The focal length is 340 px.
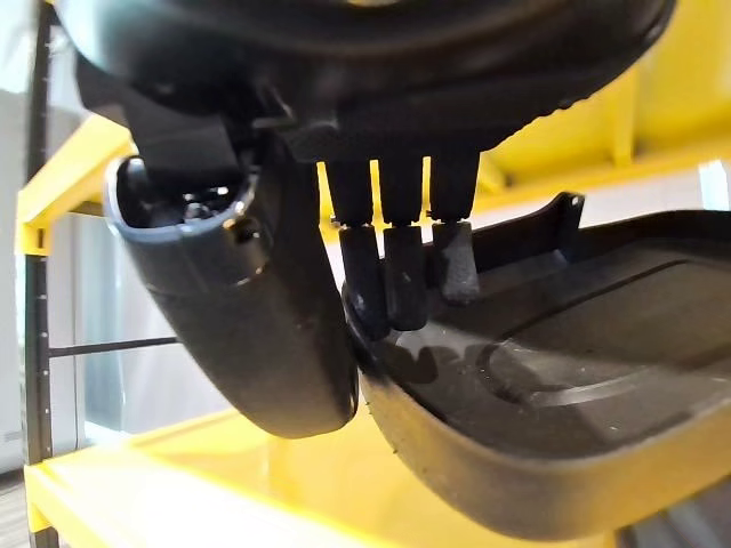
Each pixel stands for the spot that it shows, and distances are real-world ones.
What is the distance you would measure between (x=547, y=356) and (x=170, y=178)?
129 mm

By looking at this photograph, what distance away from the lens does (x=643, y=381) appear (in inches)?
4.30

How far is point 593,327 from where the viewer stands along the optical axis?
0.462 feet

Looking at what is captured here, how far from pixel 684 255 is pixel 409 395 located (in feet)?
0.59

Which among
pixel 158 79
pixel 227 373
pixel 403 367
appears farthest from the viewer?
pixel 403 367

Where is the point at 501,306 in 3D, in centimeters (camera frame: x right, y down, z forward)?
(6.1, 1.0, 15.4)

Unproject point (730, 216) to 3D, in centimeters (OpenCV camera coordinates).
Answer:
(18.8, -3.5, 17.5)

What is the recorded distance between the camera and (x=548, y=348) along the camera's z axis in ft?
0.43

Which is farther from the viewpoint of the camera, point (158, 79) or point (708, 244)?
point (708, 244)

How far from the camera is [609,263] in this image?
17.6 cm

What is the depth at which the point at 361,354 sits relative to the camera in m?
0.10

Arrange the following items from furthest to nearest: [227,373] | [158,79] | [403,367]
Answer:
[403,367], [227,373], [158,79]

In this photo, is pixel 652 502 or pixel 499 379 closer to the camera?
pixel 652 502

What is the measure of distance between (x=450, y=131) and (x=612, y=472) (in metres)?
0.07

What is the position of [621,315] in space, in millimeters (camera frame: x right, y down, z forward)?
(107, 13, 144)

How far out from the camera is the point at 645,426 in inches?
3.19

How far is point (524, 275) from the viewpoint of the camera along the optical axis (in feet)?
0.56

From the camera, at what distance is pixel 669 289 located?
15.5 centimetres

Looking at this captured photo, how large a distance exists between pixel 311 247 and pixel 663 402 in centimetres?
10.6

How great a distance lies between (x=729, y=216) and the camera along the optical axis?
17.5 centimetres

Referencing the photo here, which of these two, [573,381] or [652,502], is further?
[573,381]

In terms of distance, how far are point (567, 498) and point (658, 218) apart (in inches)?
7.15

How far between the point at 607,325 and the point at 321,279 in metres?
0.13
